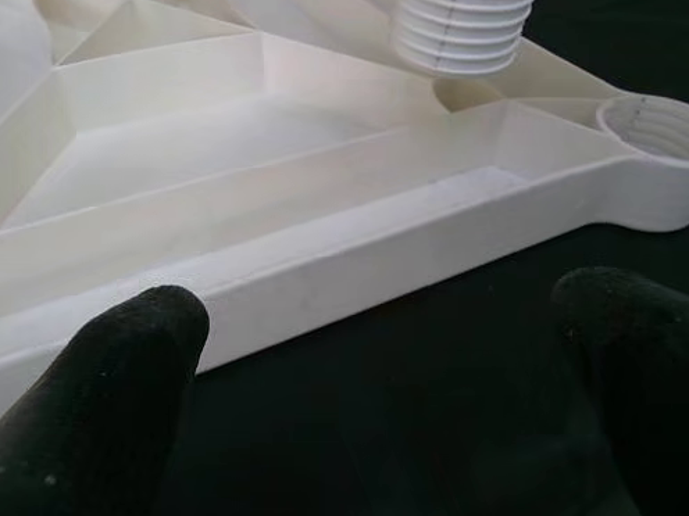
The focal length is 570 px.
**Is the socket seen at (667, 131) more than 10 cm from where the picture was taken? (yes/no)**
Yes

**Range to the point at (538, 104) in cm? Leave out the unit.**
22.4

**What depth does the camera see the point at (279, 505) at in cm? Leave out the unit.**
15.2

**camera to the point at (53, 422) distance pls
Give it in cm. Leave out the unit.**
6.2

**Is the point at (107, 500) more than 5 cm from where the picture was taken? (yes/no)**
Yes

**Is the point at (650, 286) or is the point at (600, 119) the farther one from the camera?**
point at (600, 119)

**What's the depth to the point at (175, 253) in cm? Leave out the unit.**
19.3

